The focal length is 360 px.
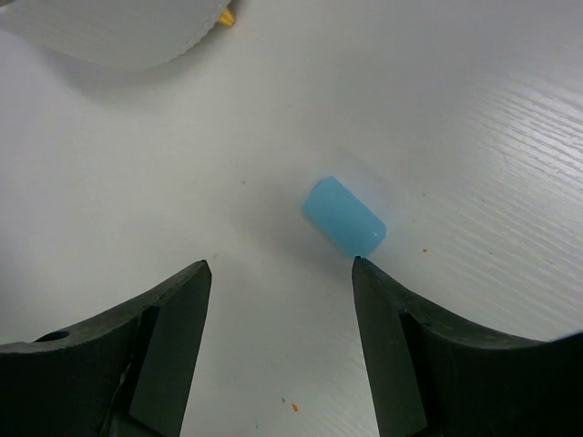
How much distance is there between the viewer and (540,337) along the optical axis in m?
0.157

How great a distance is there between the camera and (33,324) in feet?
0.935

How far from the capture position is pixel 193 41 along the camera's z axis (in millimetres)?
192

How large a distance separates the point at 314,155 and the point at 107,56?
11.7cm

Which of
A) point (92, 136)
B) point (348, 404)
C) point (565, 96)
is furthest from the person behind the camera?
point (92, 136)

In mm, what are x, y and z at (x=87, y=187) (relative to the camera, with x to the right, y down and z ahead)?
(-146, -24, 254)

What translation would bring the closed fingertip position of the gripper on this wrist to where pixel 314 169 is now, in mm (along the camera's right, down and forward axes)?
(16, -46, 42)

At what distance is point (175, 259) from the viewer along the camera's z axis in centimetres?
22.8

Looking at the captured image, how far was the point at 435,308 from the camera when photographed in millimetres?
93

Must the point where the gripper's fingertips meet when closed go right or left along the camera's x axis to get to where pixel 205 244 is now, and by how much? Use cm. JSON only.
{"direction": "left", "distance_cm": 4.8}

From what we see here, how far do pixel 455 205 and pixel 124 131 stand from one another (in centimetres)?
20.7

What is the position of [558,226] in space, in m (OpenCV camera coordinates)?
(0.113, 0.002, 0.152)

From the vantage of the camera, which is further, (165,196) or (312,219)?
(165,196)

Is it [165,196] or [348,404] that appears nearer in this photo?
[348,404]

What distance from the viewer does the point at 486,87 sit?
0.159 metres

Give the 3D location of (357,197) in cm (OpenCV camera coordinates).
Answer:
(3.3, -1.2, 18.3)

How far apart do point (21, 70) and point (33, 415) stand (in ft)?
1.026

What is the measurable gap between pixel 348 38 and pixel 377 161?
0.210 feet

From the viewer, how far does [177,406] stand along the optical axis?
10.6cm

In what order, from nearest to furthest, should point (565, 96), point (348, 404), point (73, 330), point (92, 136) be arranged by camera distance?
point (73, 330) → point (565, 96) → point (348, 404) → point (92, 136)

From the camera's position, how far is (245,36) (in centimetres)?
20.1

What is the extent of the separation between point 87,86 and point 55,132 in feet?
0.150

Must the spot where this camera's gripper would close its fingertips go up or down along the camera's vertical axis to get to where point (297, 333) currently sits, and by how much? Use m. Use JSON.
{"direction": "down", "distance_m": 0.043}

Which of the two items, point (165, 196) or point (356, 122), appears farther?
point (165, 196)

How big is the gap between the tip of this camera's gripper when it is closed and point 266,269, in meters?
0.057

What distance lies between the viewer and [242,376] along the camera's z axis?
0.706 feet

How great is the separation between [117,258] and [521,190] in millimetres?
242
